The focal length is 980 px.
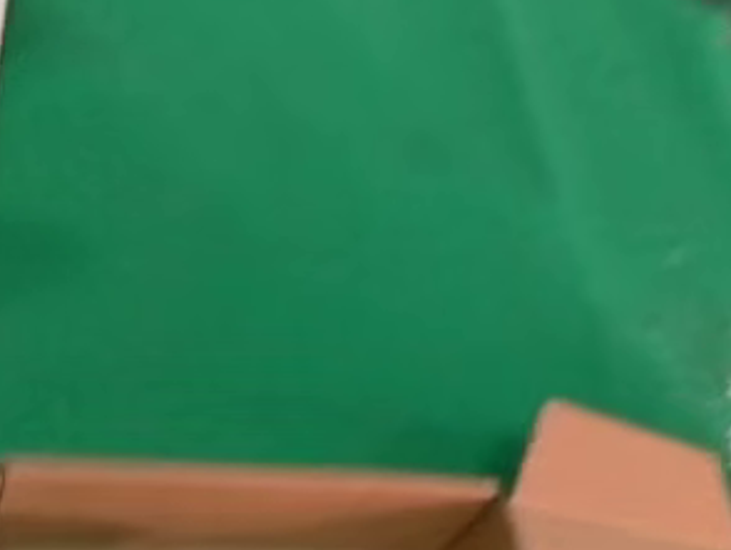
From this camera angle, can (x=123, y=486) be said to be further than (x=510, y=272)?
No

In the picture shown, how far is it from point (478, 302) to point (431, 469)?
10.1 centimetres

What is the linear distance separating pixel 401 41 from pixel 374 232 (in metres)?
0.158

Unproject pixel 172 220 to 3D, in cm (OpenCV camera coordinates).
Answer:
(-8.4, -2.4, 44.6)

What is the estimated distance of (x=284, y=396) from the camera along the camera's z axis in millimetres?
415

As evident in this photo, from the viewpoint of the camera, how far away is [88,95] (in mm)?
467

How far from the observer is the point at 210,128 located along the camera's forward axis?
48.6 centimetres

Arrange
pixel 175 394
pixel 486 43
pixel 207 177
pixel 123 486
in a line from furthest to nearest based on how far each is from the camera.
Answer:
pixel 486 43
pixel 207 177
pixel 175 394
pixel 123 486

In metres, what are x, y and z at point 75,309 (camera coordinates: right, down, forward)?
(-0.113, 0.014, 0.401)

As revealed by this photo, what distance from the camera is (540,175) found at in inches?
22.43

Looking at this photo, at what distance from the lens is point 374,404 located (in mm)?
430

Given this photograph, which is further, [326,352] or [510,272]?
[510,272]

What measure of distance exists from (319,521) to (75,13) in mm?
282

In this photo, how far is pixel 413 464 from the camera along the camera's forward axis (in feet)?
1.382

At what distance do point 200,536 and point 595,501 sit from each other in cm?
15.8

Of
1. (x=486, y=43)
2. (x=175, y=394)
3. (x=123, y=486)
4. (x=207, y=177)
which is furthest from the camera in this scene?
(x=486, y=43)

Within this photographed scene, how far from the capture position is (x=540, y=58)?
2.110 ft

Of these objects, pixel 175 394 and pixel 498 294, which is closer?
pixel 175 394

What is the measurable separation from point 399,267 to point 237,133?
0.103 m

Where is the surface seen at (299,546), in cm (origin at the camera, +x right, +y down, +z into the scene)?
(-2.4, 10.3, 37.8)

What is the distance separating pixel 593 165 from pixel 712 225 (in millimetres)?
92

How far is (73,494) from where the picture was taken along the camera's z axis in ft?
1.051

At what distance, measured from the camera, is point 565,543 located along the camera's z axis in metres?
0.371
